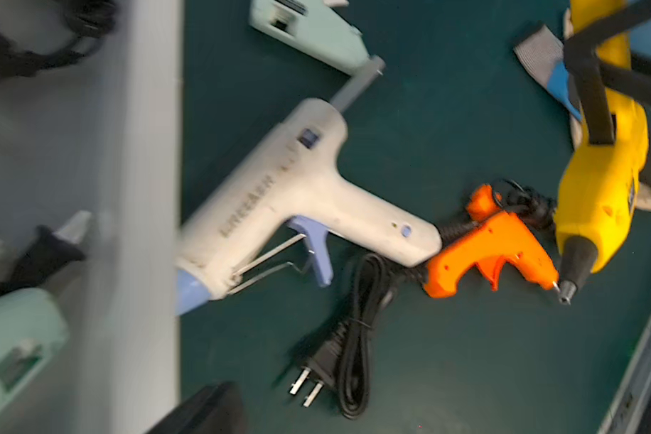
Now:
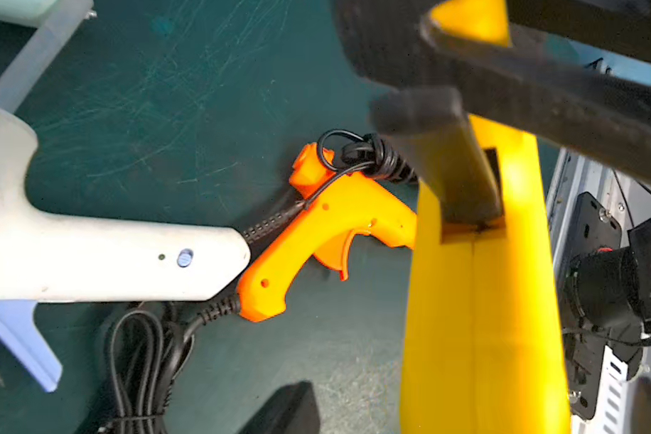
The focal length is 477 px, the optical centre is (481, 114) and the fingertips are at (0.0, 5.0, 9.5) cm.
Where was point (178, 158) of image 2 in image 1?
[407, 173]
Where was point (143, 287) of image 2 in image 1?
[380, 241]
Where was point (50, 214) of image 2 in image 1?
[345, 180]
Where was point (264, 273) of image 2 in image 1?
[447, 261]
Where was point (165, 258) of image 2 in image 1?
[396, 227]
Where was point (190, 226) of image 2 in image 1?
[411, 214]
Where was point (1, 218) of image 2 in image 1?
[327, 171]
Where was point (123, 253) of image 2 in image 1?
[375, 214]
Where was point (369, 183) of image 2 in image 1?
[521, 225]
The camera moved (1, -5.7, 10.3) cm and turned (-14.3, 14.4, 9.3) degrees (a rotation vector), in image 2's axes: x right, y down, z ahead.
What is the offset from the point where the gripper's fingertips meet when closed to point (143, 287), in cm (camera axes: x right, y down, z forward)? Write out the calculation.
Same point in image 1: (380, 241)
Lens distortion: small
Corrected for the turn = (380, 241) rotated by (14.3, -14.4, -9.3) degrees = (266, 149)
Parallax in y = 149 - 287 = -138 px
Pixels from centre = 149 - 114 = 35 px
Depth = (focal length * move down - pixels from centre * move ahead) / parallax = (477 * (-5.7) - 35 * 10.3) / (-138) = (-2718.9 - 360.5) / (-138) = -3079.4 / (-138) = 22.3 cm
Right of the camera: about -15.8 cm
Down from the camera: about 7.5 cm
Offset = (right, down, depth) - fingertips = (-15.8, 7.5, 22.3) - (0.0, 5.0, 9.5) = (-15.8, 2.5, 12.8) cm
If I closed now, would that point be between the fingertips? no
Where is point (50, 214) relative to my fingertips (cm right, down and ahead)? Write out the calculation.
Same point in image 1: (345, 180)
Lens distortion: small
Corrected for the turn = (345, 180) rotated by (14.3, -14.4, -9.3) degrees = (209, 95)
Parallax in x = 209 - 50 = 159 px
Pixels from centre = 209 - 481 = -272 px
Depth = (focal length * move right - pixels from centre * move ahead) / parallax = (477 * 1 - (-272) * 10.3) / 159 = (477 - (-2801.6)) / 159 = 3278.6 / 159 = 20.6 cm
Right of the camera: about -18.7 cm
Down from the camera: about 4.0 cm
Offset = (right, down, depth) - fingertips = (-18.7, 4.0, 20.6) - (0.0, 5.0, 9.5) = (-18.7, -1.0, 11.1) cm
If I closed now, would that point be between the fingertips? no
